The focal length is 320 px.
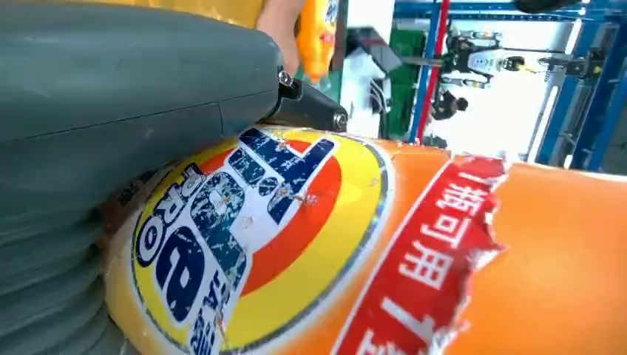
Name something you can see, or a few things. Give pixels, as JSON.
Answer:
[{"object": "label", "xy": [245, 237]}]

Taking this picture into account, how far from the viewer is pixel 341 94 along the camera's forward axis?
33.52 inches
